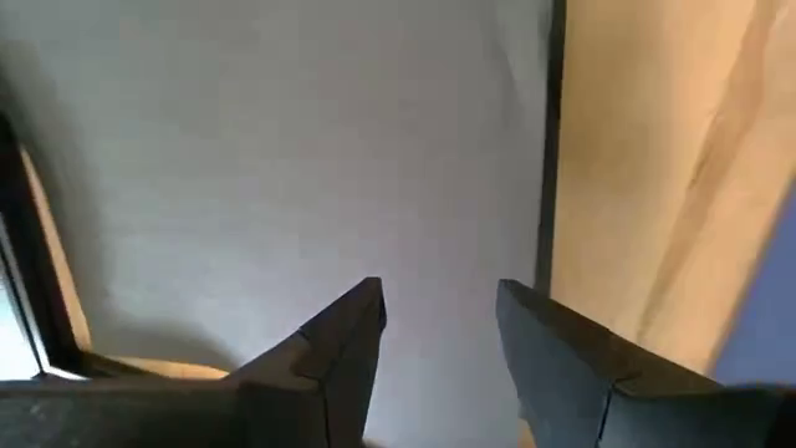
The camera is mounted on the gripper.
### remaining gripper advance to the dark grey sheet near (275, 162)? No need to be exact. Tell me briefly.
Still 4 inches.

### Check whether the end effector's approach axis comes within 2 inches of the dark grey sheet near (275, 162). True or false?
false

